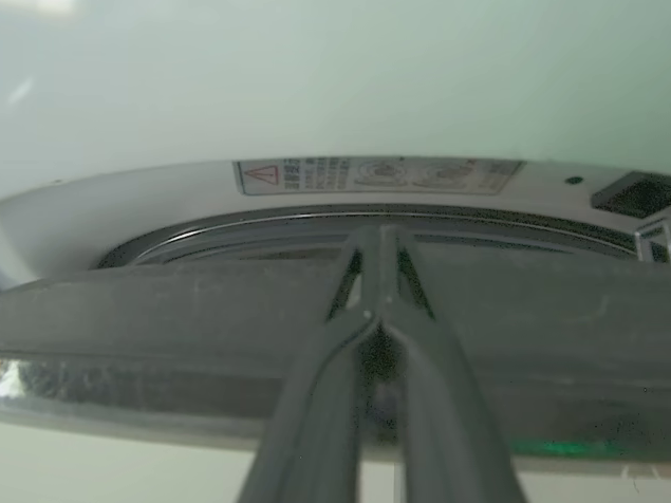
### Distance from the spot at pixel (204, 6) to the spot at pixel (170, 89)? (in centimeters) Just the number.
2.3

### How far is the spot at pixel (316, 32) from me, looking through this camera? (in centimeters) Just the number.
8.8

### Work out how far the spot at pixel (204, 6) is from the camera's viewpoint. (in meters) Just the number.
0.087

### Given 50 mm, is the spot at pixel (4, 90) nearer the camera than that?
Nope.

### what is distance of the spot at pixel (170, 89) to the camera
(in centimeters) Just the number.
10.6

